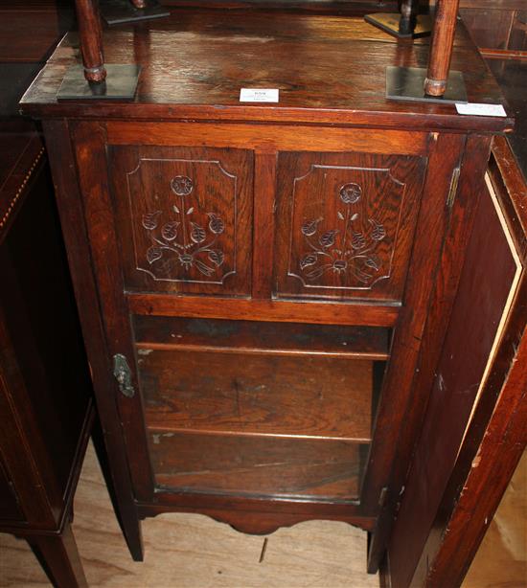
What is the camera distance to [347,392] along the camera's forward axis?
139cm

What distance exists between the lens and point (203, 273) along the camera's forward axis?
102 centimetres

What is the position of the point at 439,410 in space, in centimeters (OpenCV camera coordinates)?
(28, 18, 110)

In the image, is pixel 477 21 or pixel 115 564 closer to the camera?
pixel 477 21

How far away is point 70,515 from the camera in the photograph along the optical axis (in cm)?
134

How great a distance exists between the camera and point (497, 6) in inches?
50.0

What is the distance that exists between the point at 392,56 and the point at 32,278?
0.65m

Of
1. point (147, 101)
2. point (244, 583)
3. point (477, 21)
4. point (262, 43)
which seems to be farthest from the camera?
point (244, 583)

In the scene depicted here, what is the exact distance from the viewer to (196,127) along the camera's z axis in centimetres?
85

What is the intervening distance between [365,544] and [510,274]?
1.04 metres

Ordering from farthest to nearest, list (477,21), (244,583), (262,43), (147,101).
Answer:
1. (244,583)
2. (477,21)
3. (262,43)
4. (147,101)

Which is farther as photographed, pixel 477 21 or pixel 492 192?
pixel 477 21

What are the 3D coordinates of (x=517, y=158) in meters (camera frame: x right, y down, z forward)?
(0.32, -0.17, 0.88)

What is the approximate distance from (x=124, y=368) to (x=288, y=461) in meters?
0.48

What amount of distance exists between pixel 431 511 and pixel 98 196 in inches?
27.3

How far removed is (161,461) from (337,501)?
1.23ft

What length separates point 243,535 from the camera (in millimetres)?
1660

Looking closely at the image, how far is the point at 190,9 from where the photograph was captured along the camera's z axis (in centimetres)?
110

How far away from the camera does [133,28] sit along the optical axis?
1.02 m

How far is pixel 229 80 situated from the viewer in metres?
0.87

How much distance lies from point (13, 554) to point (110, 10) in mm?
1208

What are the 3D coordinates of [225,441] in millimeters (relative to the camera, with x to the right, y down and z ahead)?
(-82, 322, 1519)

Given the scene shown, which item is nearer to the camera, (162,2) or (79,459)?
(162,2)
